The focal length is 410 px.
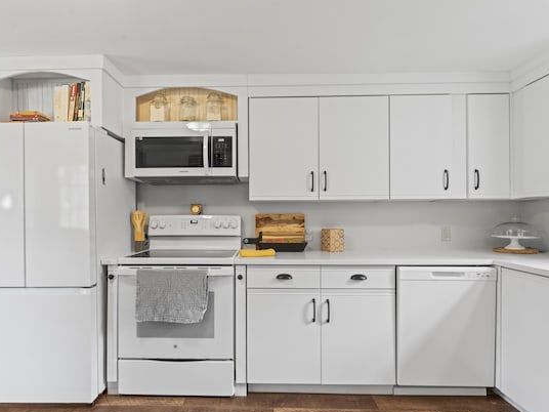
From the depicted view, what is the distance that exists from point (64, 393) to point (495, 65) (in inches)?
136

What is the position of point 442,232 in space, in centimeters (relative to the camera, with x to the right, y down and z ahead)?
(133, 21, 330)

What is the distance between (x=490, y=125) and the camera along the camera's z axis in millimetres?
3002

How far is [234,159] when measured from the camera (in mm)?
2894

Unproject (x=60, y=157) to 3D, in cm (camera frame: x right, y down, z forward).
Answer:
(-125, -28, 233)

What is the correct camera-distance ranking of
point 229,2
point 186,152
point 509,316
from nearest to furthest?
point 229,2 < point 509,316 < point 186,152

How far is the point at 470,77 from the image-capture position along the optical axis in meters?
2.98

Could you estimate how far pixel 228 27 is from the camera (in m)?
2.18

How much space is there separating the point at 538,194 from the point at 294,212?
165cm

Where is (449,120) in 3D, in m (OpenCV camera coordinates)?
(1.24, -0.61, 2.98)

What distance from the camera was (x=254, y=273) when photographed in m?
2.58

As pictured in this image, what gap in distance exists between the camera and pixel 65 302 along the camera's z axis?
2.33m

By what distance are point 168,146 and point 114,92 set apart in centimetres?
50

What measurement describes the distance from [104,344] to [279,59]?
215 centimetres

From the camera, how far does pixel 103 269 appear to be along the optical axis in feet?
8.36

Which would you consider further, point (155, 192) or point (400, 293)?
point (155, 192)

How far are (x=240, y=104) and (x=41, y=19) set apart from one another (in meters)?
1.32

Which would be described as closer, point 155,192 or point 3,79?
point 3,79

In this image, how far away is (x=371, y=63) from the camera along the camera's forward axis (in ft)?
9.06

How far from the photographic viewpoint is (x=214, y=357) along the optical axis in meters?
2.54

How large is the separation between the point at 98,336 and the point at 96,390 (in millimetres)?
325

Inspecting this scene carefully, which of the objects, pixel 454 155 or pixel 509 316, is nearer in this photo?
pixel 509 316

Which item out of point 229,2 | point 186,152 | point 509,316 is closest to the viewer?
point 229,2
